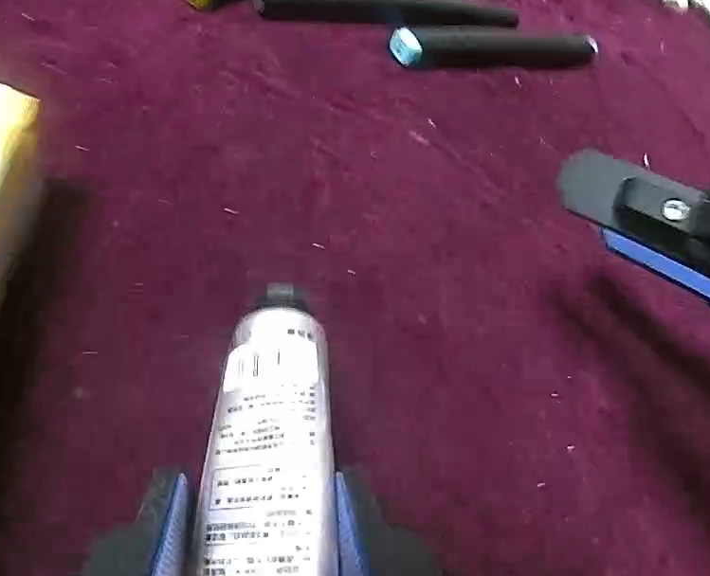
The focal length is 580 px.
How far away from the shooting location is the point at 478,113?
9.60 inches

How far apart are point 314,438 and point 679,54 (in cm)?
43.7

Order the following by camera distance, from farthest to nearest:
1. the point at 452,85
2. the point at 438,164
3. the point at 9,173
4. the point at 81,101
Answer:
the point at 452,85
the point at 438,164
the point at 81,101
the point at 9,173

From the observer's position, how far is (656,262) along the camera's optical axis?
0.17 meters

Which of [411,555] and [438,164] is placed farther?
[438,164]

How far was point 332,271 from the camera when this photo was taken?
177 millimetres

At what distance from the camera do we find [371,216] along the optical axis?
0.633 ft

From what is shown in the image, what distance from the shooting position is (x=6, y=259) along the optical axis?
13.2cm

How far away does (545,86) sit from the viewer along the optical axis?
27.7 cm

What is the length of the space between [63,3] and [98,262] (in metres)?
0.14

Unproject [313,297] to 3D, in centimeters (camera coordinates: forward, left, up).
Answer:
(17.0, 1.2, -0.3)

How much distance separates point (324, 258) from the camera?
179mm

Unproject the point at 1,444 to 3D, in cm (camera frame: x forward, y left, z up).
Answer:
(12.0, 8.5, -3.8)

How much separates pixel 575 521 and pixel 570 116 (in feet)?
0.64

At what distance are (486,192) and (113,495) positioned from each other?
0.17 m

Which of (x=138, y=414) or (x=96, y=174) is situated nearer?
(x=138, y=414)

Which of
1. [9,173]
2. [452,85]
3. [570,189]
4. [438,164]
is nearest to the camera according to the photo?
[9,173]

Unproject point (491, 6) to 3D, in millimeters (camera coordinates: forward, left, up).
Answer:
(279, -77, 149)

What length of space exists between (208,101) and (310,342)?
113 mm

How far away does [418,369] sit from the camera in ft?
0.55

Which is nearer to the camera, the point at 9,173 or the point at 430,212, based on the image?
the point at 9,173

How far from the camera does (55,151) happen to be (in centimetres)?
16.9

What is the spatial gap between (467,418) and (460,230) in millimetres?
69
